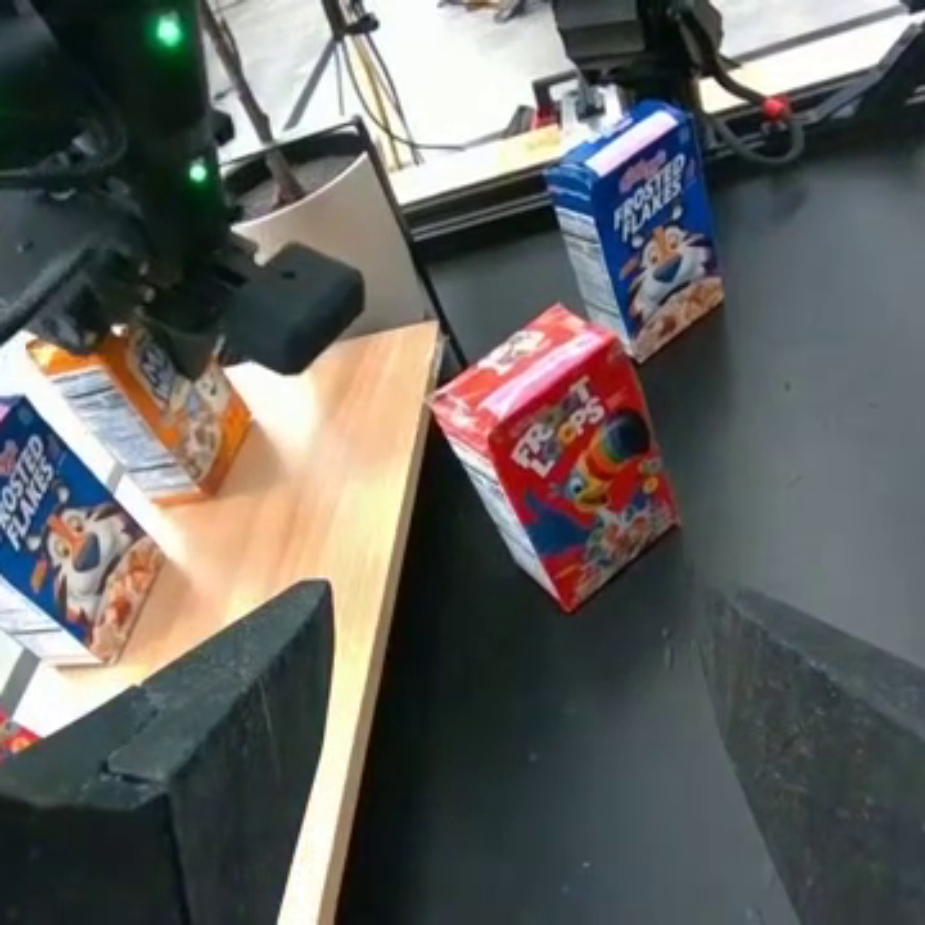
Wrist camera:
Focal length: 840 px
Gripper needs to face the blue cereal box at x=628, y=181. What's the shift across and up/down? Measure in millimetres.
right by 83, up by 49
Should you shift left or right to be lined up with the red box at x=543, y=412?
right
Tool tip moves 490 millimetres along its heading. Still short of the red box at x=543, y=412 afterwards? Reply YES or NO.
NO
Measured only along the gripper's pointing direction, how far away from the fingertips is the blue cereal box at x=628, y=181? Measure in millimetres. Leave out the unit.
356
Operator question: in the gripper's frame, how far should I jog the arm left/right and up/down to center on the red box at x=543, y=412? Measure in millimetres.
right by 28, down by 35
